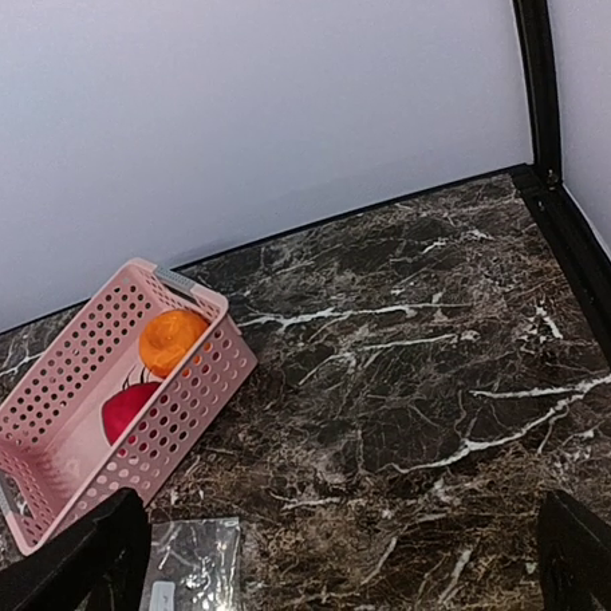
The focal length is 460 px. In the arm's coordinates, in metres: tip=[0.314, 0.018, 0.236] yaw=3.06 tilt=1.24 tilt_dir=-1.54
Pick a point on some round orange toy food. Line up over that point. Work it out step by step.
Round orange toy food: pixel (170, 335)
Spot straight below the gripper: (453, 600)
Gap right in the picture ≈ -0.233 m
Gap up in the picture ≈ 0.241 m
Picture right, in the arm's axes = (cos(yaw), sin(yaw)) = (cos(3.06), sin(3.06)) = (-0.997, 0.082)
Picture up, in the arm's axes = (-sin(yaw), cos(yaw)) = (-0.082, -0.997)
Move = gap right × picture right + gap up × picture up = -0.233 × (-0.997, 0.082) + 0.241 × (-0.082, -0.997) = (0.213, -0.259) m
New position = tip + move = (0.314, 0.018) + (0.213, -0.259) = (0.527, -0.241) m
Length of the move = √(0.213² + (-0.259)²) = 0.335 m
Lined up to begin with (within 0.02 m)? 0.335 ≥ 0.02, so no
